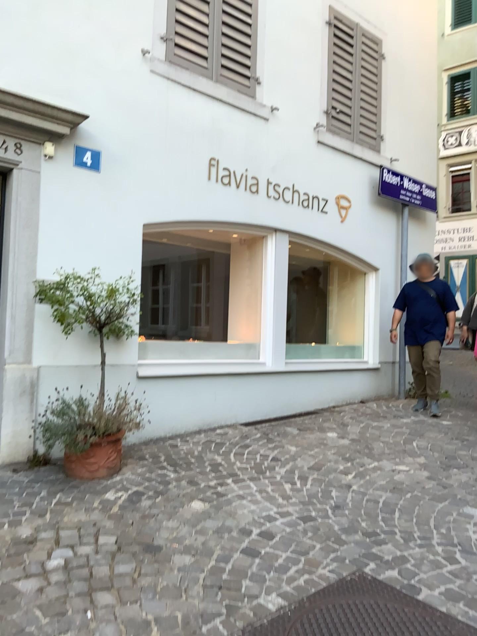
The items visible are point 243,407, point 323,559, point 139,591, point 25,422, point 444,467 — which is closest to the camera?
point 139,591

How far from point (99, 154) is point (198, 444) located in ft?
7.64

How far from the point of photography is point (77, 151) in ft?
12.5

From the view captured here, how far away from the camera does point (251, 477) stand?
3486 millimetres

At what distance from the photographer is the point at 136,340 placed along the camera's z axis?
3990 millimetres

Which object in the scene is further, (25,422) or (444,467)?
(444,467)

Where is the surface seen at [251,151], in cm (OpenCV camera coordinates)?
(13, -149, 496)

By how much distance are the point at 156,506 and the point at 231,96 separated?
3593 millimetres

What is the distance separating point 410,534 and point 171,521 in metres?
1.23

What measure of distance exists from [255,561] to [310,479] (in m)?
1.17

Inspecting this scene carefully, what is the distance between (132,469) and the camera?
3.56 meters

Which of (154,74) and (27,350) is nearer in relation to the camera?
(27,350)

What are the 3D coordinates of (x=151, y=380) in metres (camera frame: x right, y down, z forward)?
(-0.69, 0.55, 4.25)

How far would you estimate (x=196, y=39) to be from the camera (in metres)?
4.55

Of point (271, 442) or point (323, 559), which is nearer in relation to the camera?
point (323, 559)

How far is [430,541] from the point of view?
2.66m

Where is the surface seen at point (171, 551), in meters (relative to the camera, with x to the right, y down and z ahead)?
(-0.30, 1.09, 2.41)

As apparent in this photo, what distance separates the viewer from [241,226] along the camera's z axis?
15.7 feet

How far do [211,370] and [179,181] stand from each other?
1.64m

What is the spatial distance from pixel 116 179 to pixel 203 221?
839 millimetres

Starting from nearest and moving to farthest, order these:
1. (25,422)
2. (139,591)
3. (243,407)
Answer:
(139,591)
(25,422)
(243,407)

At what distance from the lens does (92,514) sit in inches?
110

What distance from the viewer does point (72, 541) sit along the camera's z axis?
2.47 metres
